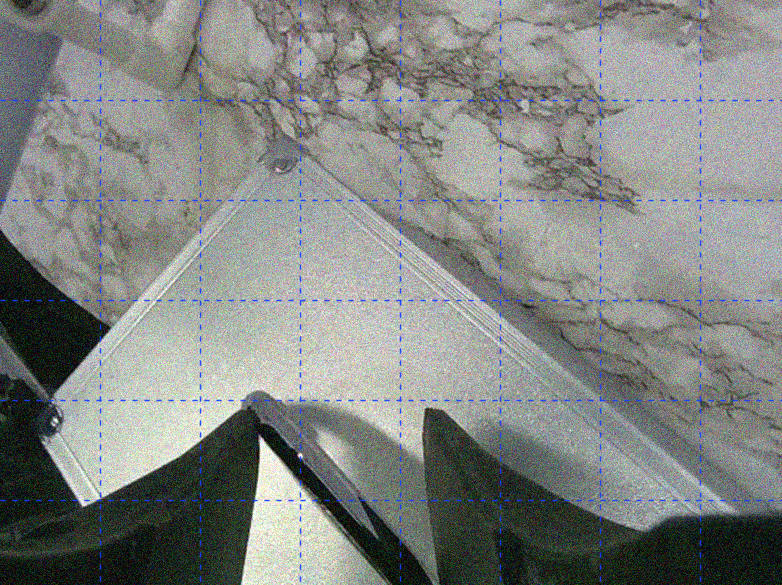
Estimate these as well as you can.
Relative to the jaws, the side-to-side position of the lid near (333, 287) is 5 mm to the left.
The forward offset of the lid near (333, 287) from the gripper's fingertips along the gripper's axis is 62 mm.
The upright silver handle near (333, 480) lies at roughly 165 mm from the camera.
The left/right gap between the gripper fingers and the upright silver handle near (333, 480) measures 3 mm to the left.
